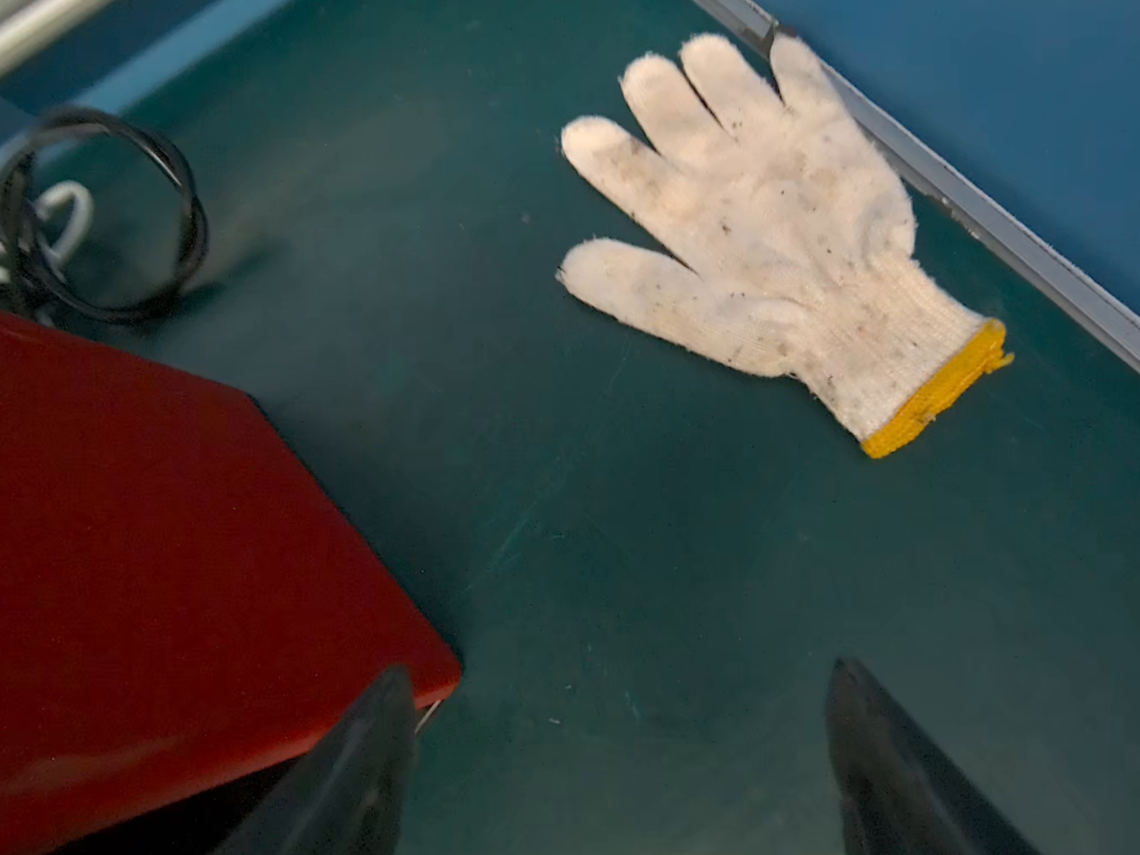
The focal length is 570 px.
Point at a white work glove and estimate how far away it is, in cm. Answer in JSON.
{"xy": [763, 227], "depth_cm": 27.0}
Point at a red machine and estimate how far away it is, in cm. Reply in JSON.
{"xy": [56, 537], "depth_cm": 14.0}
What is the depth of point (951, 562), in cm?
20.3
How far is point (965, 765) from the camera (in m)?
0.183
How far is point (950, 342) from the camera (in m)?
0.227
